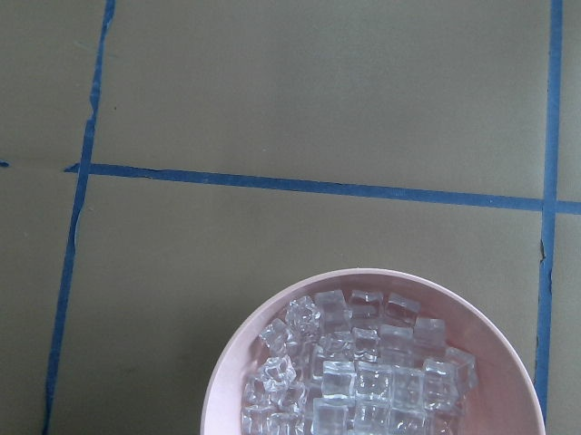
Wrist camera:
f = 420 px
Question: Ranking the surface at <298, 354> and the surface at <1, 98> by distance from the camera, which comes out farther?
Answer: It's the surface at <1, 98>.

Question: Please compute the straight-line distance between the surface at <536, 27> and the surface at <138, 91>. (Unit: m)
Answer: roughly 0.357 m

Question: If I'm looking through this camera, how far away is the surface at <536, 27>? (Unit: m)
Answer: It's 0.360 m away.

Question: Tell me the distance from the camera to the surface at <110, 250>. (Unit: m)
Answer: That's 0.373 m.

Question: Quick one: depth of the surface at <138, 91>? (Unit: m)
Answer: About 0.387 m.

Question: What's the distance to the surface at <232, 148> from the camera position? (Unit: m)
Answer: I'd say 0.374 m.

Question: How far does the camera sit from the surface at <548, 24>? (Unit: m)
Answer: Depth: 0.359 m.

Question: I need the actual distance from the surface at <298, 354> to the surface at <1, 98>, not the on-screen one. (Unit: m)
Answer: About 0.365 m.

